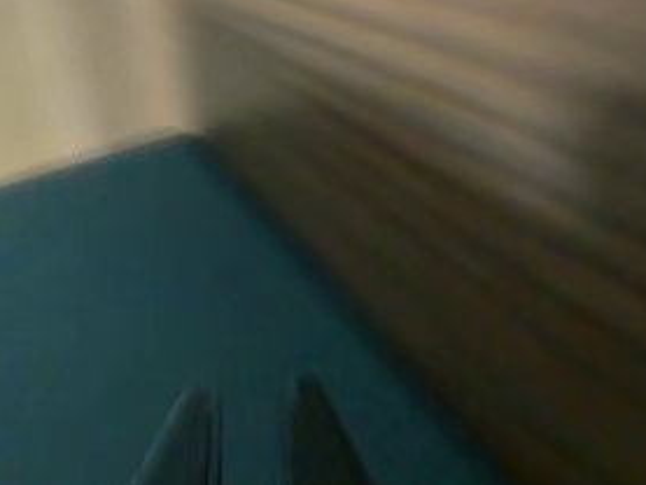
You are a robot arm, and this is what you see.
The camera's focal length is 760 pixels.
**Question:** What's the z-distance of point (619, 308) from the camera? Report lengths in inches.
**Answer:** 3.6 inches

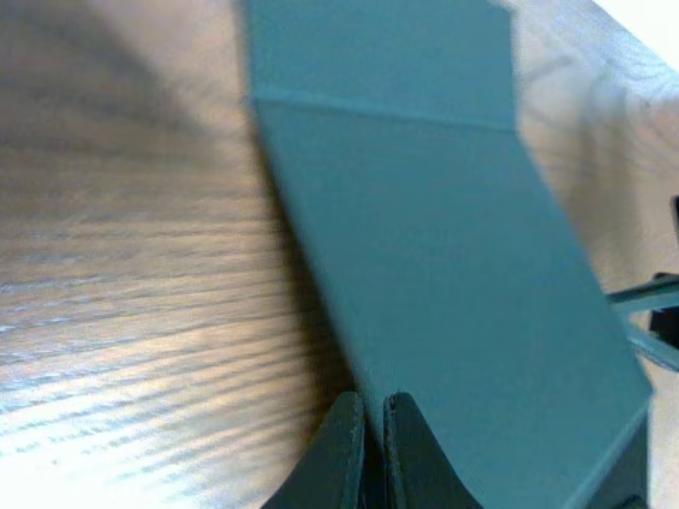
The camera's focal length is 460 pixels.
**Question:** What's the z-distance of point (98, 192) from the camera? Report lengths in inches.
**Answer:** 5.3 inches

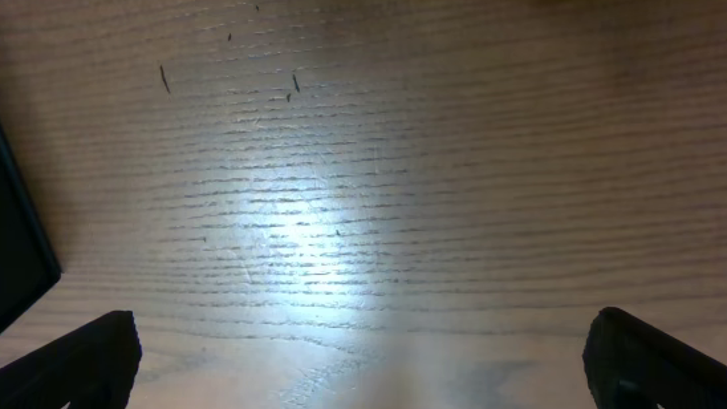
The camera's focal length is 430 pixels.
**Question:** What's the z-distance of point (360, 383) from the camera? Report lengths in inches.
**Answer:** 8.8 inches

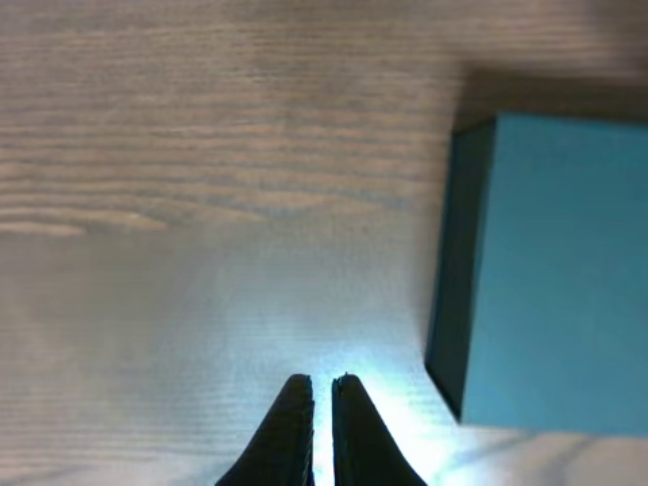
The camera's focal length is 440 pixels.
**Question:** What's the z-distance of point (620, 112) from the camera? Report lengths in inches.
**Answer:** 12.6 inches

